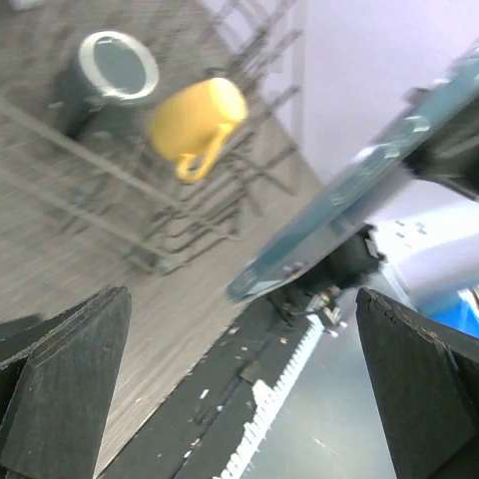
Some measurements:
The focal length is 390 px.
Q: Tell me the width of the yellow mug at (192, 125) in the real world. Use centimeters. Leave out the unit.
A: 8.7
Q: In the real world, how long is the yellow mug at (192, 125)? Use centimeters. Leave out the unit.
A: 12.2
